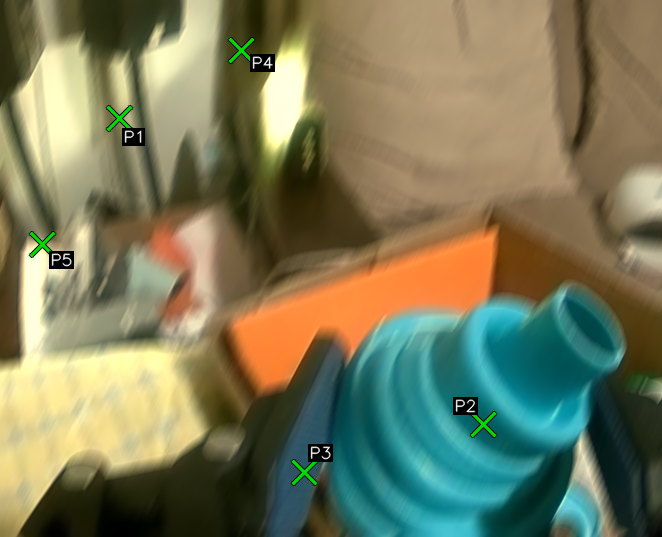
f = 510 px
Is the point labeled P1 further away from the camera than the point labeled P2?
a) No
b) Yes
b)
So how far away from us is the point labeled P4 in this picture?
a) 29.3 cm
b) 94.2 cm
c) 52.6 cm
b)
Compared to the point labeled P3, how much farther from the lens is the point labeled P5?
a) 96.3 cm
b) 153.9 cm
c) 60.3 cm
c)
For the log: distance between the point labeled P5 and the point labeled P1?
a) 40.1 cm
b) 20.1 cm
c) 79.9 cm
a)
